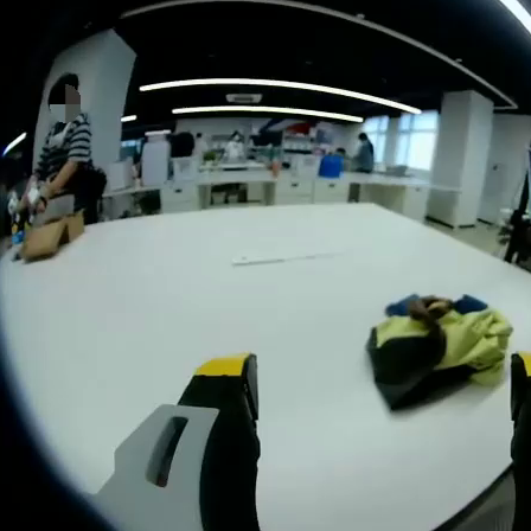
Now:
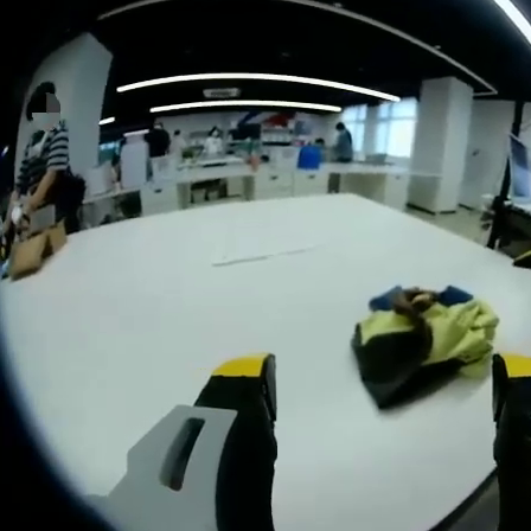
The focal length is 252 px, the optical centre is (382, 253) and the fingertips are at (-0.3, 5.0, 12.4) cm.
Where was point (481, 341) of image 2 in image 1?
[494, 349]
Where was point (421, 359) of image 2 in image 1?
[434, 363]
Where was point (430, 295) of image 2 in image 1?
[446, 303]
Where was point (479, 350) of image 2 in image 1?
[492, 357]
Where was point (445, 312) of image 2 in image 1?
[459, 319]
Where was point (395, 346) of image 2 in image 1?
[409, 350]
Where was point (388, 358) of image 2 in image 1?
[401, 361]
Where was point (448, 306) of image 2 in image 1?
[463, 314]
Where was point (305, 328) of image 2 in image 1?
[319, 331]
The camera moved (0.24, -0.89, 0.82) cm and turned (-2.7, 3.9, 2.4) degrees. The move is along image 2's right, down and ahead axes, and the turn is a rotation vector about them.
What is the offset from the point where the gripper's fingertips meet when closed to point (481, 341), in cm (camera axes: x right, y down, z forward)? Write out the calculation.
Same point in image 1: (494, 349)
Lens distortion: too large to triangulate
Estimated depth: about 27.7 cm
Right of the camera: about 12.1 cm
Down from the camera: about 10.9 cm
Offset = (right, down, depth) - fingertips = (12.1, 10.9, 27.7) - (-0.3, 5.0, 12.4) = (12.4, 5.9, 15.3) cm
Would closing now pinch that exact spot? no
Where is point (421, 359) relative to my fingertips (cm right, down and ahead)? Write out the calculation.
Same point in image 1: (434, 363)
Lens distortion: too large to triangulate
Estimated depth: about 26.8 cm
Right of the camera: about 4.5 cm
Down from the camera: about 12.1 cm
Offset = (right, down, depth) - fingertips = (4.5, 12.1, 26.8) - (-0.3, 5.0, 12.4) = (4.8, 7.1, 14.4) cm
Would closing now pinch that exact spot? no
